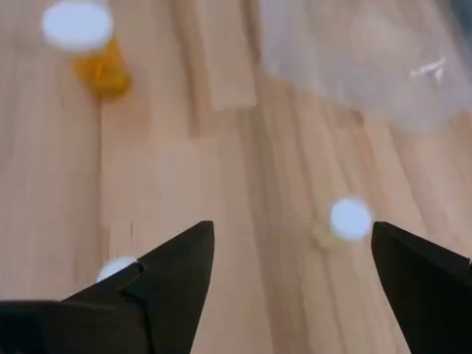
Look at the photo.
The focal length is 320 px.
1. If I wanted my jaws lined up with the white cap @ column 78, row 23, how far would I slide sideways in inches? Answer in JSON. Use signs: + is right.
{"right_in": -5.6}
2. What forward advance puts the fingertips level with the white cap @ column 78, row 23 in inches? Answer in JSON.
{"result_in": 5.8}
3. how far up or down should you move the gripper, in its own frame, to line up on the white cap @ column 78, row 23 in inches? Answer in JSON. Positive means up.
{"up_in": 3.1}
